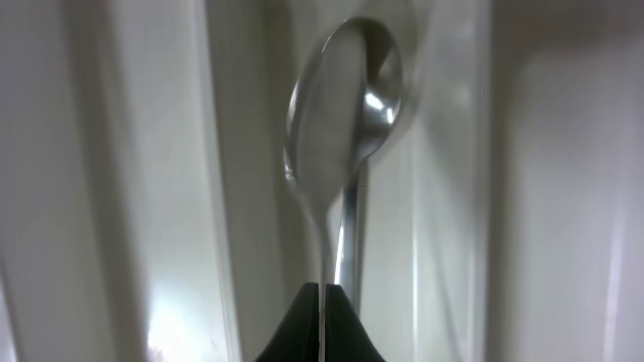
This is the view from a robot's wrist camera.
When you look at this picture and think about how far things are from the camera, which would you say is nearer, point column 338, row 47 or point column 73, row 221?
point column 338, row 47
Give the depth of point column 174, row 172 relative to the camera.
17.6 cm
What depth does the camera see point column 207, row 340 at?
18.8 cm
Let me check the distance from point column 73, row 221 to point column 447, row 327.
21.0 cm
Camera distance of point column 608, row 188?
16.8 cm
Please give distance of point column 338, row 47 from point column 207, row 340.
17.5 cm
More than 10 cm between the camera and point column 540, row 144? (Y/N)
Y
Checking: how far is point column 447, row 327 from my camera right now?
18.0 cm
